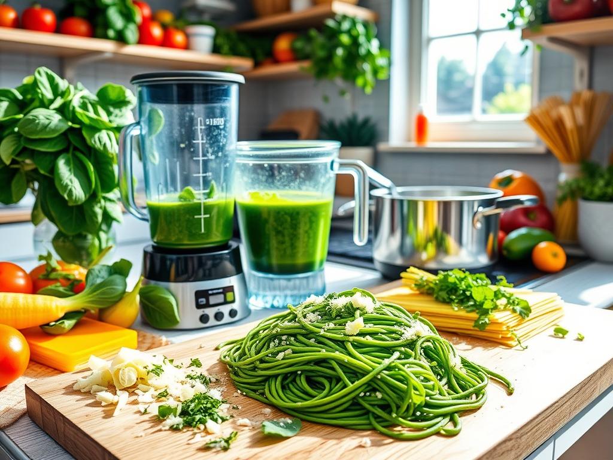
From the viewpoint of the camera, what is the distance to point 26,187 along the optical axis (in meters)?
1.03

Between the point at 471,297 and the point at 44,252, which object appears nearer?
the point at 471,297

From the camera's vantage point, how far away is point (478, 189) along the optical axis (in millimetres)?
1418

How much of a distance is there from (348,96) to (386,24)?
0.35 m

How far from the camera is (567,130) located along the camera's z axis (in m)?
1.68

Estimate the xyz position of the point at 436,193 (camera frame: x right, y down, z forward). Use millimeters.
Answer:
(320, -89, 1515)

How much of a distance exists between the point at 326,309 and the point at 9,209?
5.79 ft

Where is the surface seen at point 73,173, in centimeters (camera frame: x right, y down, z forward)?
(-37, -9, 98)

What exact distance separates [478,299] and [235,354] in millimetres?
379

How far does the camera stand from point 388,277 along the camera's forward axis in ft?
4.28

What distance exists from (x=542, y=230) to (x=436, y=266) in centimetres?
43

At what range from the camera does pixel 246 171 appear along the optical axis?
105cm

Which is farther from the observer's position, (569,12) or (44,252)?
(569,12)

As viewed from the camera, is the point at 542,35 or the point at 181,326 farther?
the point at 542,35

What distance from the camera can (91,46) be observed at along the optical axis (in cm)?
225

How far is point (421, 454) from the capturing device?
23.1 inches

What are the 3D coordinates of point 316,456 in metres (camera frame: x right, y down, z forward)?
(0.01, 0.21, 0.58)

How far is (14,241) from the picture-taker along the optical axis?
2.04m

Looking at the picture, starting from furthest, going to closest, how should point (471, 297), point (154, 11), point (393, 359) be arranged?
point (154, 11), point (471, 297), point (393, 359)

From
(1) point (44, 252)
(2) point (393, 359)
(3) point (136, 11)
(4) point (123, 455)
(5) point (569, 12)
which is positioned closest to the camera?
(4) point (123, 455)

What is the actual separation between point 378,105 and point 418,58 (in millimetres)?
251

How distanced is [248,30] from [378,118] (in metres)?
0.85

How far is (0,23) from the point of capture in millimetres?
2090
